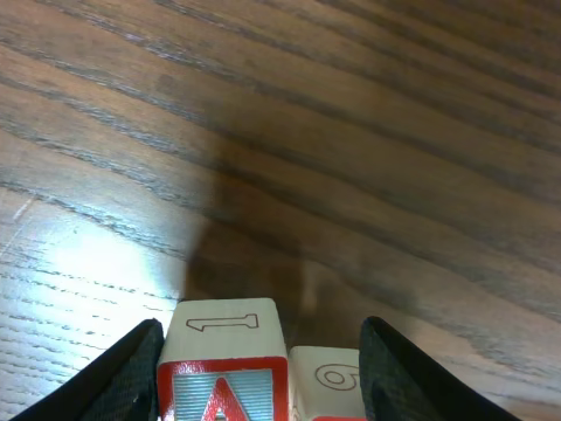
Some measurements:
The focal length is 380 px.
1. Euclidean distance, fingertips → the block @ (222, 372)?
Distance is 1.3 centimeters.
